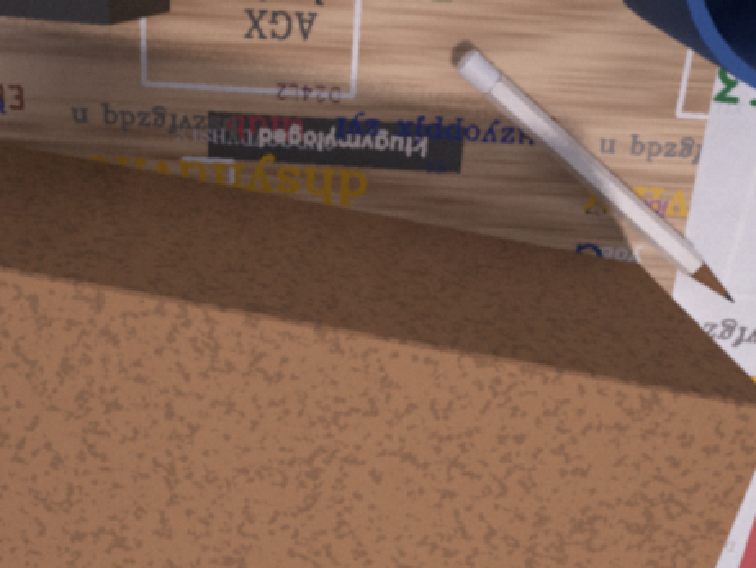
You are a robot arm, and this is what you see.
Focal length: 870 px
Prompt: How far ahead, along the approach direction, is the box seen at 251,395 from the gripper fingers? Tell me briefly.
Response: 94 mm more.

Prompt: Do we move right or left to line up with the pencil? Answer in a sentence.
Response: Pretty sure it's right.

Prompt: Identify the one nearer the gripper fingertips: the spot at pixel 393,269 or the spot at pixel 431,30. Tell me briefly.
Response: closer: the spot at pixel 393,269

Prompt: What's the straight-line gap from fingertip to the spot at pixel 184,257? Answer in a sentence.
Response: I'd put it at 124 mm.

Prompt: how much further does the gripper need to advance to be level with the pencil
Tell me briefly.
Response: Still 188 mm.

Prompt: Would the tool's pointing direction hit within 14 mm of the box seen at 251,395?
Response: no

